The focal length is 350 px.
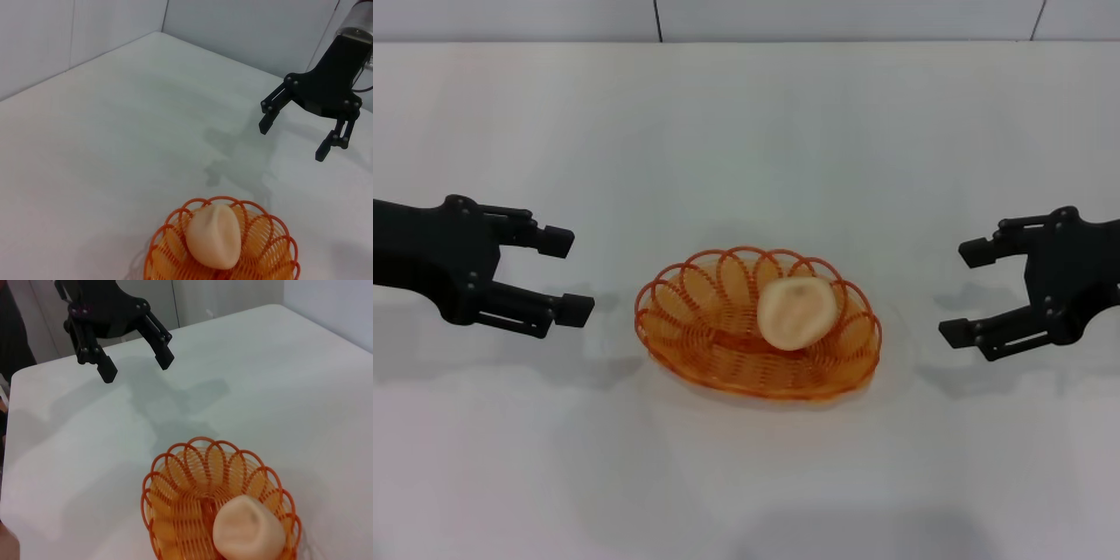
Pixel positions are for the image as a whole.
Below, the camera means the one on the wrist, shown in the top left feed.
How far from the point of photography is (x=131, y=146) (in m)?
0.50

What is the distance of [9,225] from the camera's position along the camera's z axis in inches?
13.94

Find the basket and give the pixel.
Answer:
(274, 251)

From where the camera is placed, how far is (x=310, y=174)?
1.833 ft

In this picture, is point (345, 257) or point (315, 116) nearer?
point (345, 257)

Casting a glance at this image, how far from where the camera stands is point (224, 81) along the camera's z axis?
77.1 cm

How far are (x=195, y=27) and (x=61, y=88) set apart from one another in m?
0.44

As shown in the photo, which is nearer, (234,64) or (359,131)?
(359,131)

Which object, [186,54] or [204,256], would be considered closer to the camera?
[204,256]

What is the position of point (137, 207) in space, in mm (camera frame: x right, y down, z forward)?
(-53, 77, 413)

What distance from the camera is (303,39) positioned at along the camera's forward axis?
81.9cm

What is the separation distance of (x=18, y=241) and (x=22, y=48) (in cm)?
28.7

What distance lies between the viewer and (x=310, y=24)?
801mm

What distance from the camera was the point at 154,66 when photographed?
0.74 metres

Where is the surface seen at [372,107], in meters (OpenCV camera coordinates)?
(0.456, -0.082, 0.863)

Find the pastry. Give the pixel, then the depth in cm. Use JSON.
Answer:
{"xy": [214, 235], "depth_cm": 32.8}

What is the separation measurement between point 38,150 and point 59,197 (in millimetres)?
85

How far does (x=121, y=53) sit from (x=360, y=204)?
1.736ft

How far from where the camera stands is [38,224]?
14.28 inches
